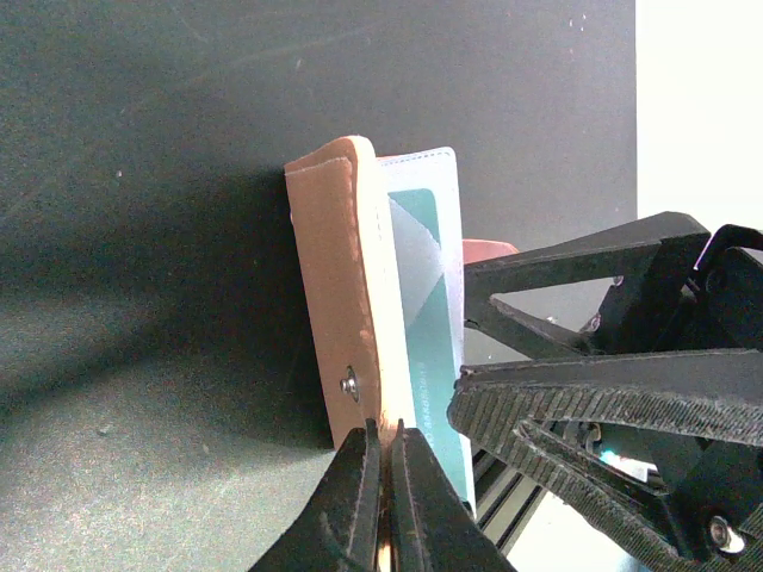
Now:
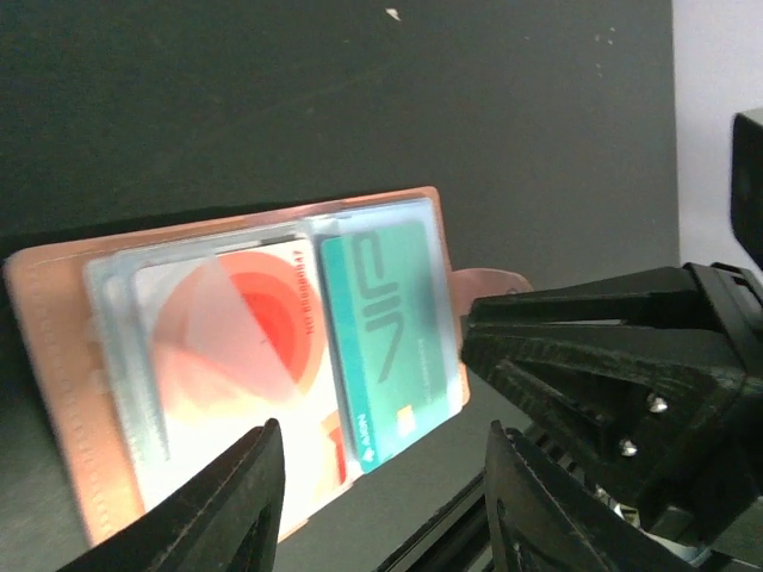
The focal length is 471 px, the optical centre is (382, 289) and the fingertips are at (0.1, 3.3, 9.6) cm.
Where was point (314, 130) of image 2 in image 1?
[304, 84]
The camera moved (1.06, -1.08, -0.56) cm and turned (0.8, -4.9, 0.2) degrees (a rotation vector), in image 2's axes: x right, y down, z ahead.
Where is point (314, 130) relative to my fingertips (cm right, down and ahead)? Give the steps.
Same point in image 1: (304, 84)
Lens distortion: small
With the camera's turn undone = (304, 84) rotated by (-0.8, 4.9, -0.2) degrees = (345, 94)
Parallax in y = 94 − 130 = -36 px
Pixels from centre = 94 − 289 = -195 px
Depth = (focal length × move down − pixels from centre × move ahead) ÷ parallax = (471 × (-1.08) − (-195) × (-0.56)) ÷ (-36) = (-508.68 − 109.2) ÷ (-36) = -617.88 ÷ (-36) = 17.2 cm
Right of the camera = (x − centre x) × depth ÷ focal length = (314 − 382) × 17.2 ÷ 471 = -2.5 cm
Down from the camera = (y − centre y) × depth ÷ focal length = (130 − 289) × 17.2 ÷ 471 = -5.8 cm
Offset = (right, down, depth) − fingertips = (-2.5, -5.8, 17.2) − (0.1, 3.3, 9.6) = (-2.6, -9.1, 7.6) cm
If I closed now, would that point be between the fingertips? no
